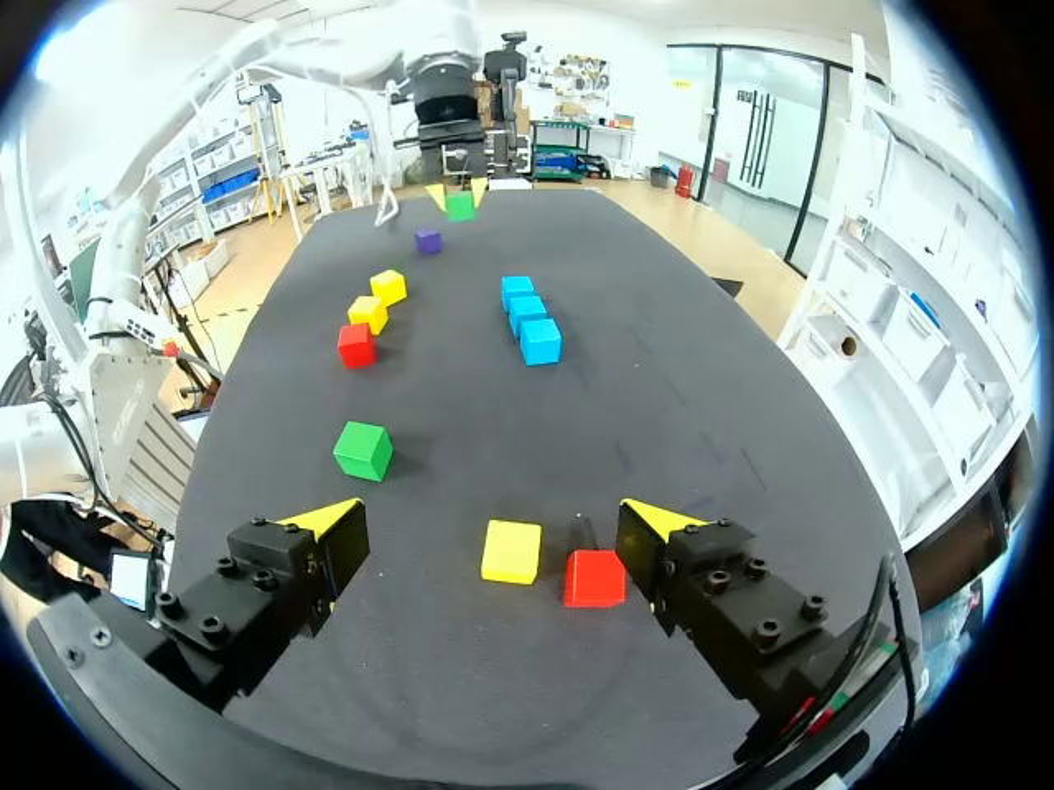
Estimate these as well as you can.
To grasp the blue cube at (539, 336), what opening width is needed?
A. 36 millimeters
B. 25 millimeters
A
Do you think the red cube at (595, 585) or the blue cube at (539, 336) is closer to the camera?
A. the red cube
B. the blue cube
A
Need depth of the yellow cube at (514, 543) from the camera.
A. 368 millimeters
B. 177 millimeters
B
